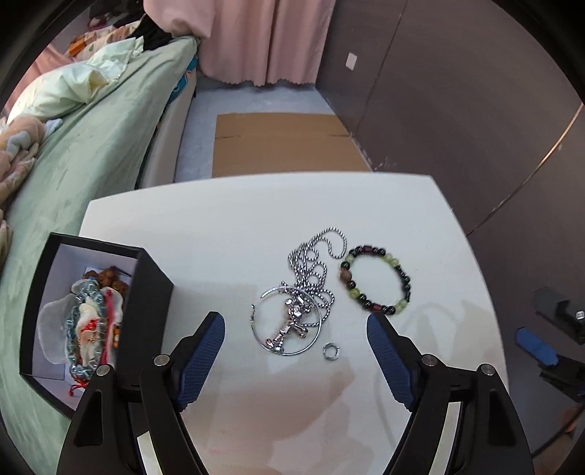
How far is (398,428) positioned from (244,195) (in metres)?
0.249

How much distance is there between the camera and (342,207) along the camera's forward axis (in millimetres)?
215

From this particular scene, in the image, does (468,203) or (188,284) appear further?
(468,203)

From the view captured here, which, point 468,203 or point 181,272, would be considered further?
point 468,203

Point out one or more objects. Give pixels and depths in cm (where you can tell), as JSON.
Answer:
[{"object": "black box", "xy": [146, 292], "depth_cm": 11.0}, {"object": "white counter", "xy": [238, 227], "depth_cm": 18.8}, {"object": "figure pendant", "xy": [289, 325], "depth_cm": 15.5}, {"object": "chain", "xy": [314, 263]}, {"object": "green-sheeted bed", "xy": [91, 154]}, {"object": "small ring", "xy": [331, 353]}]

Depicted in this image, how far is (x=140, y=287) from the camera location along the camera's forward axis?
4.02 inches

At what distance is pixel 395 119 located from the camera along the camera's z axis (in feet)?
2.315

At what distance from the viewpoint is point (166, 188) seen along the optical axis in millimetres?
195

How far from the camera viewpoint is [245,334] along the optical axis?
150 millimetres

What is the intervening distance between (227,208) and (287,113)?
1150 millimetres

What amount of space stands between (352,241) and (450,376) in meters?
0.153

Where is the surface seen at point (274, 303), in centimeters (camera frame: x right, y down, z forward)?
(-1.5, 3.6, 16.3)

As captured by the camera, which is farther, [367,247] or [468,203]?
[468,203]

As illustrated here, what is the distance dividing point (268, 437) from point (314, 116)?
4.387ft

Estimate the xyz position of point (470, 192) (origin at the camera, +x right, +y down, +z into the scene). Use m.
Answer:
(0.499, -0.176, 0.477)

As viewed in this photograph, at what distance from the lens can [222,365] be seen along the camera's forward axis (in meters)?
0.137

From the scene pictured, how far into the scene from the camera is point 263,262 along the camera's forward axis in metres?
0.177

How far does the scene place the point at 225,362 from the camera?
138 mm
